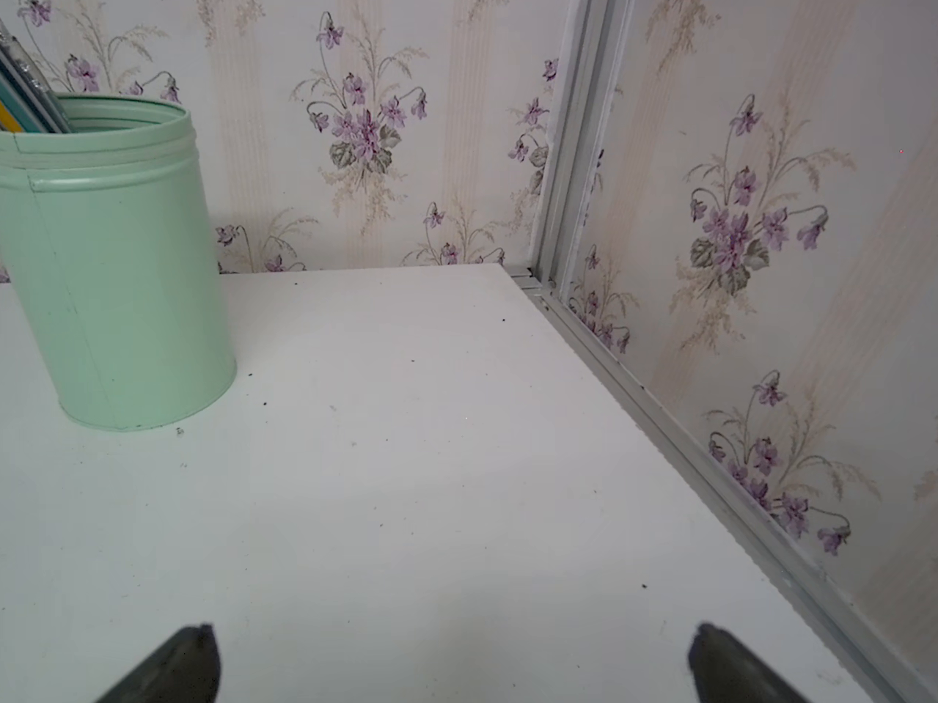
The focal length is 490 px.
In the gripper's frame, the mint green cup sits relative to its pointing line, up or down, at 2.4 cm up.
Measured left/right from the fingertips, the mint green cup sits 16.9 cm to the left.
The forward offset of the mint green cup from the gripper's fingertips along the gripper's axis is 18.3 cm.
